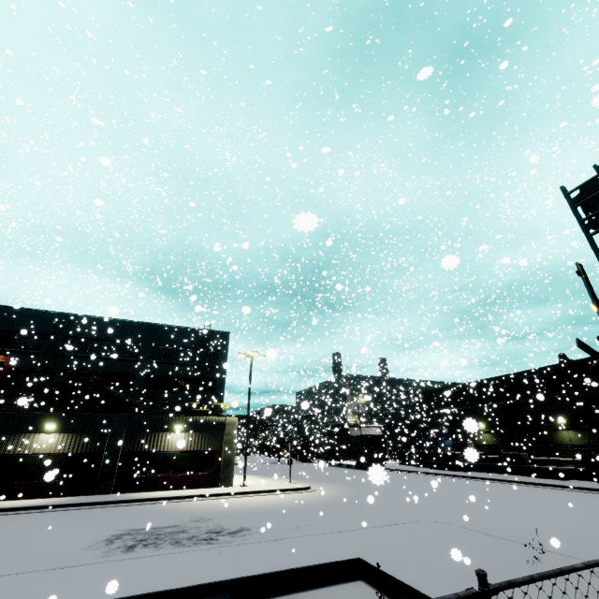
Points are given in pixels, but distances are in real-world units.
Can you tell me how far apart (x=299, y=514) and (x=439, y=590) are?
9782mm

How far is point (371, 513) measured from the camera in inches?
570

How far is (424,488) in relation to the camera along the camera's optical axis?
22.3 meters

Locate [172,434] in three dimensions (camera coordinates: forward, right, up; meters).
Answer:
(22.58, -9.56, -10.20)

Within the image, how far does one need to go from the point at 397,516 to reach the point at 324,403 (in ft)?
168

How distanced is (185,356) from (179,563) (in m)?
26.8

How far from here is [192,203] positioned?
5211mm

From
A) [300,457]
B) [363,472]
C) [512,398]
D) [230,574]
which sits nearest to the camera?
[230,574]

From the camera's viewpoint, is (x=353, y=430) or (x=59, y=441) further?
(x=353, y=430)

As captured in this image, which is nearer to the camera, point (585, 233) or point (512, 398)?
point (585, 233)

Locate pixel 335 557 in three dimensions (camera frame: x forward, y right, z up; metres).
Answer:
(8.13, 0.98, -7.00)

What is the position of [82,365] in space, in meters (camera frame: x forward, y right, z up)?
(28.88, -20.89, -6.36)

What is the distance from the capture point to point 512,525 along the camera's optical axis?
474 inches

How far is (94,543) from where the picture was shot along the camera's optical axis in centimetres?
1054

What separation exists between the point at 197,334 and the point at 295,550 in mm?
28267

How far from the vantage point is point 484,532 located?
1011 centimetres

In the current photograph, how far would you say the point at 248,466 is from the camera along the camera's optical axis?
47.1 metres

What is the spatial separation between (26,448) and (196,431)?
1033cm

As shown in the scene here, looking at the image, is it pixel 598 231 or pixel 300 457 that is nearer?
pixel 598 231

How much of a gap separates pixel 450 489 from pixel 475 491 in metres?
1.83

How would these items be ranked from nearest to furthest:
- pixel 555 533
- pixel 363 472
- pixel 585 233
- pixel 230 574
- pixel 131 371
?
pixel 230 574
pixel 585 233
pixel 555 533
pixel 131 371
pixel 363 472

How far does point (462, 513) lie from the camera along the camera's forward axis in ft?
46.6

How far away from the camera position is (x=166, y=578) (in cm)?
696
